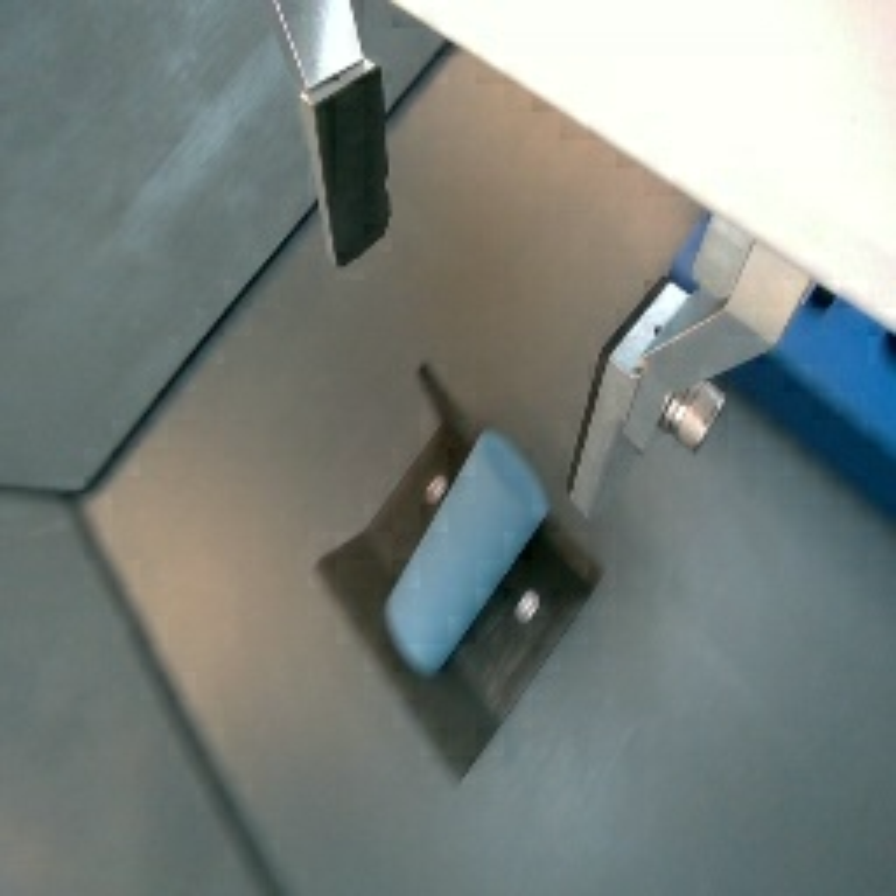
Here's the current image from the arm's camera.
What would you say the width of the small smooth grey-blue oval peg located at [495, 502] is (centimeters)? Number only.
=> 4.4
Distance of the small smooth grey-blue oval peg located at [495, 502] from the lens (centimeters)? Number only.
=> 25.3
